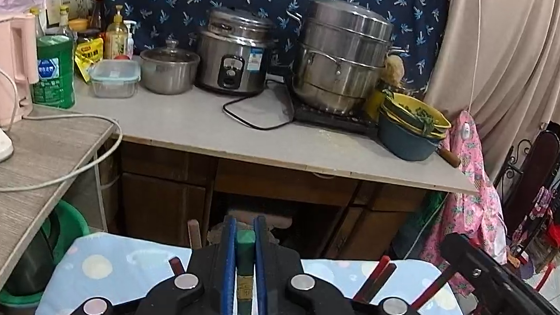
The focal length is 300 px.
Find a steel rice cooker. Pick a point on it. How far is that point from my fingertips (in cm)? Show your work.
Where the fingertips would meet: pixel (244, 223), depth ≈ 13.1 cm
Steel rice cooker: pixel (234, 52), depth ≈ 86.0 cm
Ahead = object depth − fingertip depth = 86.0 − 13.1 = 72.9 cm
Right of the fingertips ≈ -2.9 cm
Down from the fingertips ≈ -31.2 cm
Distance = √(ahead² + right² + down²) = √(72.9² + (-2.9)² + (-31.2)²) = 79.3 cm
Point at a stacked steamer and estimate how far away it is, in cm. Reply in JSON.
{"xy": [340, 56], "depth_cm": 75.8}
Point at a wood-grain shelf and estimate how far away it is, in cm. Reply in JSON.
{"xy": [1, 214], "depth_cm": 32.9}
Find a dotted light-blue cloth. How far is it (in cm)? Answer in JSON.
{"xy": [109, 267], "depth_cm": 38.4}
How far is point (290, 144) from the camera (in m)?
0.750
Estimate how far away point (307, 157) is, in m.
0.707
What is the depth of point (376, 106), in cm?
90.1
